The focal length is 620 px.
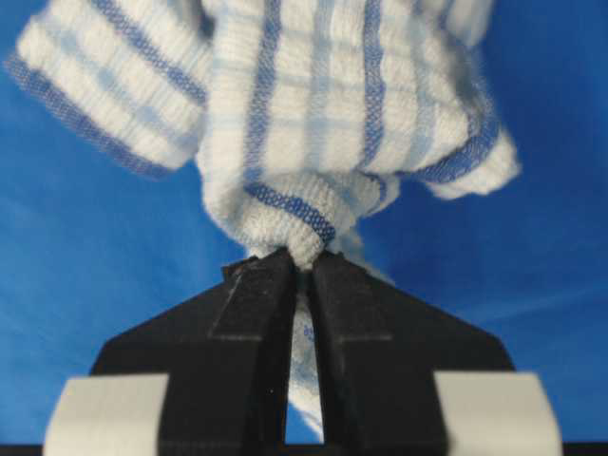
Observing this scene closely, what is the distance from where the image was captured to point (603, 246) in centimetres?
23.8

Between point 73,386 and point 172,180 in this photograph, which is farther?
point 172,180

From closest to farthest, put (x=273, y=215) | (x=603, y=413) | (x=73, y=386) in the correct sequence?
1. (x=73, y=386)
2. (x=273, y=215)
3. (x=603, y=413)

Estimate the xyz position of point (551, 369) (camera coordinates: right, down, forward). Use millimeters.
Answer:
(97, 51, 237)

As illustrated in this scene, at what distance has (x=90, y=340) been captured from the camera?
0.779 feet

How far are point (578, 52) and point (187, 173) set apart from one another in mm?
159

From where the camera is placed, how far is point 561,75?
24.0 centimetres

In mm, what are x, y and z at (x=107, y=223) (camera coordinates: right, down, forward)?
(-74, -5, 238)

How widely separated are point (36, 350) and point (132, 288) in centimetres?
4.4

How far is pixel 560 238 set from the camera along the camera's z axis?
23.8 cm

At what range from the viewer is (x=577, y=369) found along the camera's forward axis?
23.7 cm

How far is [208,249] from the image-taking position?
237 mm

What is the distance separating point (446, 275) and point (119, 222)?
0.128 metres

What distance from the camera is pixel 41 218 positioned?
0.782 feet

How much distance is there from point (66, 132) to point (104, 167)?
20mm

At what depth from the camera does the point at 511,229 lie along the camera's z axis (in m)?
0.238
